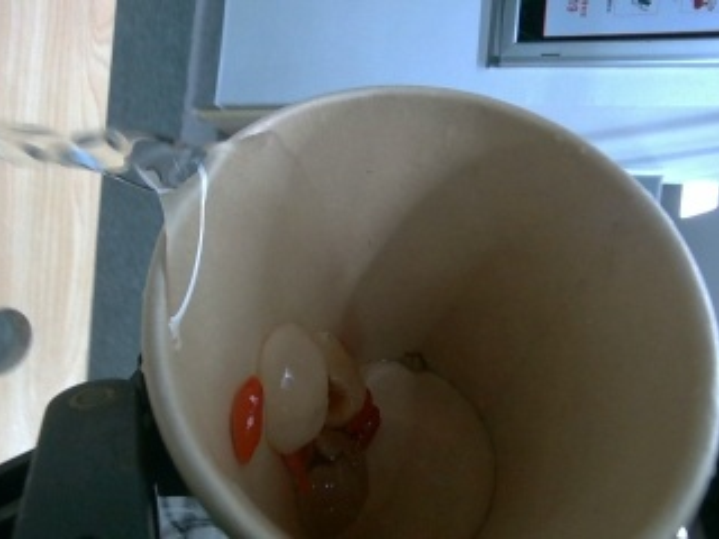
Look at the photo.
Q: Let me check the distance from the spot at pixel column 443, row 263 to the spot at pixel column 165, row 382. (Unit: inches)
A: 3.2
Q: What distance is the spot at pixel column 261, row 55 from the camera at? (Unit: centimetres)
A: 153.3
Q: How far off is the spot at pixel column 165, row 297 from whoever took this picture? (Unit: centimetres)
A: 6.7
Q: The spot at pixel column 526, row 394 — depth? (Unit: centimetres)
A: 11.5
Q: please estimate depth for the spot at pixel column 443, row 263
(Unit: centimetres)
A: 12.5
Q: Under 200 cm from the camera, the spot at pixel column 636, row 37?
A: Yes
